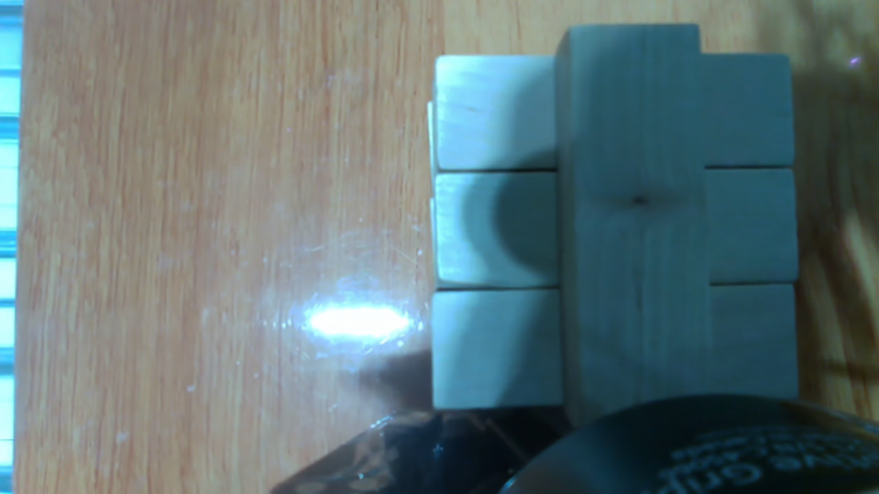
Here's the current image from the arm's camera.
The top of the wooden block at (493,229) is 12 centimetres above the table.
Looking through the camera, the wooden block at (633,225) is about 12 centimetres away.
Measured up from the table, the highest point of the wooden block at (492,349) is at 12 centimetres.
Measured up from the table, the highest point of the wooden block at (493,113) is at 12 centimetres.
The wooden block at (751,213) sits 13 centimetres from the camera.
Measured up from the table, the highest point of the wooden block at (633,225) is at 13 centimetres.
